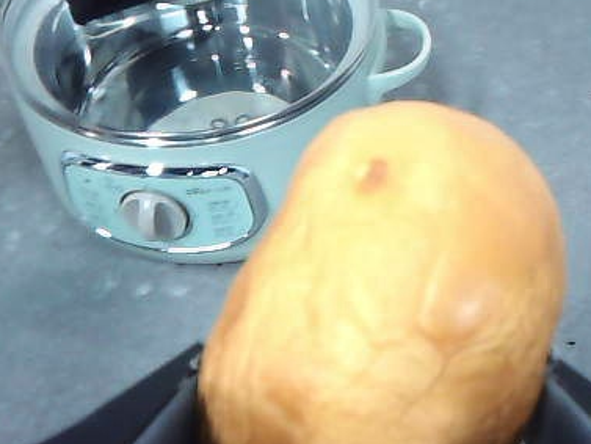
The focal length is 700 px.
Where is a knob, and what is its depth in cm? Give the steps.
Pixel: (154, 214)
Edge pixels: (123, 201), (183, 231)
Size in the image = sqrt((183 - 123)^2 + (231 - 201)^2) = 67 px
True size: about 3.8 cm
Depth = focal length * true size / size in the image = 700 * 3.8 / 67 = 39.7 cm
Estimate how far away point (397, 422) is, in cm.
9.0
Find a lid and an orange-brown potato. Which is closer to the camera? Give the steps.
Lid: at (224, 60), depth: about 55.7 cm
Orange-brown potato: at (373, 363), depth: about 9.0 cm
Comparison: 9.0 < 55.7
Closer to the camera: orange-brown potato
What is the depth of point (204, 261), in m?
0.469
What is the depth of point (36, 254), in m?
0.502
